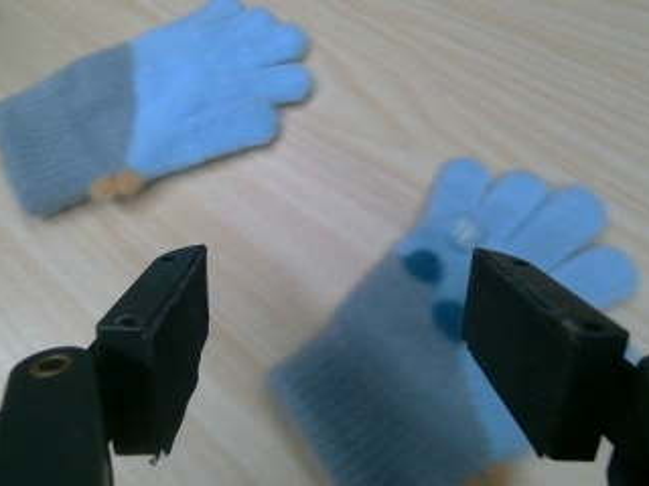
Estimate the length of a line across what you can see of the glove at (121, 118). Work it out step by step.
Real span ~ 13.3 cm
Opposite edges: (4, 165), (305, 45)
Span in pixels = sqrt((305 - 4)**2 + (165 - 45)**2) = 324 px
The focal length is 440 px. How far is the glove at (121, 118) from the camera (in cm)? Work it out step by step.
Depth = focal length * real span / span in pixels = 440 * 13.3 / 324 = 18.1 cm
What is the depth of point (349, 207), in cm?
17.1
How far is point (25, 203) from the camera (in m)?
0.165
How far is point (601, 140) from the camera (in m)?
0.175
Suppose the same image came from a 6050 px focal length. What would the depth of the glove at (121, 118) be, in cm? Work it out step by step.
Depth = focal length * real span / span in pixels = 6050 * 13.3 / 324 = 248.3 cm
